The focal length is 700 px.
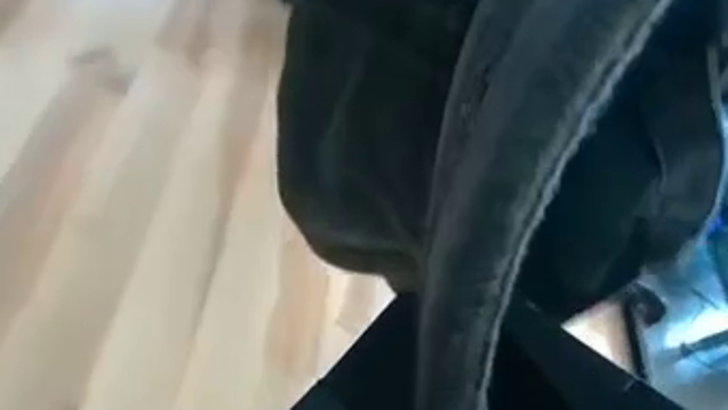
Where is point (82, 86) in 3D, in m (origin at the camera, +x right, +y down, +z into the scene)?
(-0.165, -0.069, 0.421)

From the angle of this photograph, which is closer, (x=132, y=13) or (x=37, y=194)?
(x=37, y=194)

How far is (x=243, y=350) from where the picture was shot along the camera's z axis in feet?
1.359

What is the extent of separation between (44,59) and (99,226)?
10.6 cm

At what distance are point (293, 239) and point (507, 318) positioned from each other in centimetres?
40.3

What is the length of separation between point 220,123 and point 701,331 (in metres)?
3.925

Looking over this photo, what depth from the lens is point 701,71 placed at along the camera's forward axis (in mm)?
171

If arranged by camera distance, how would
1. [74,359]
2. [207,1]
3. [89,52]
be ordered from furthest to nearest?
[207,1], [89,52], [74,359]

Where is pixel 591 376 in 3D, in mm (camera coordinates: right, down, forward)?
(25, 19, 75)

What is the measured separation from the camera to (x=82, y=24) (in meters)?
0.445

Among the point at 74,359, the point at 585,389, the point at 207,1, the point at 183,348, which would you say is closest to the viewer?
the point at 585,389

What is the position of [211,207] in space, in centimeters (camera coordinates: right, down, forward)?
(-9.6, 0.2, 45.0)

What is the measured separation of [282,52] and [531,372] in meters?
0.534

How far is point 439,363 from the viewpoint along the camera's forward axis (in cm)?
7.8

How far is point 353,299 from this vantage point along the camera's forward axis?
50.7 cm

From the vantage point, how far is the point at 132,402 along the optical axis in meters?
0.350

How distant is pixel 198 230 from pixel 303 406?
37.6 cm

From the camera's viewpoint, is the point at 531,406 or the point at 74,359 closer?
the point at 531,406

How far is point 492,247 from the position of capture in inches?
2.98

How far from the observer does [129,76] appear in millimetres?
452

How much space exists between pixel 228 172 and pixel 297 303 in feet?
0.325

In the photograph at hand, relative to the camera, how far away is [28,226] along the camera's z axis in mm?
355

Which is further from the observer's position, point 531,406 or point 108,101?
point 108,101
